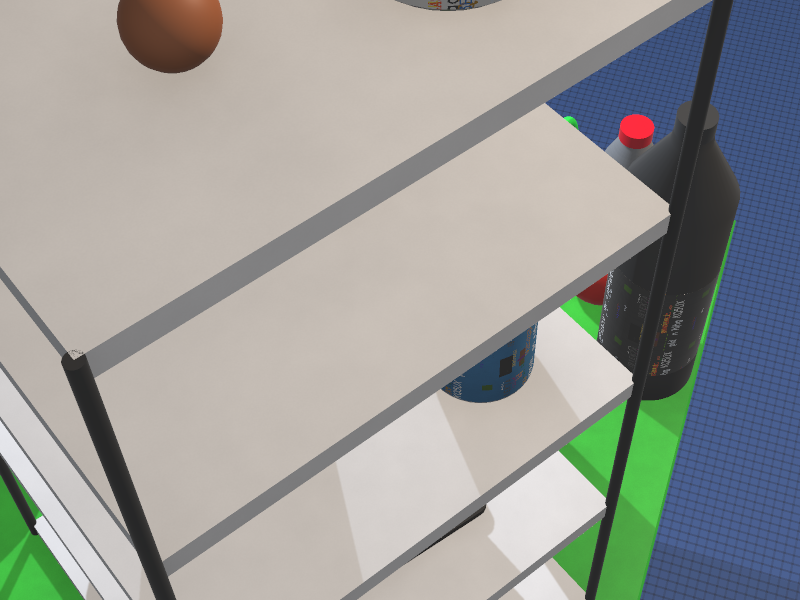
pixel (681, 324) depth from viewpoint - 1.086 meters
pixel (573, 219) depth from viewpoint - 0.673 meters
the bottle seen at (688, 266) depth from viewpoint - 1.022 meters
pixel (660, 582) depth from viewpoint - 1.881 meters
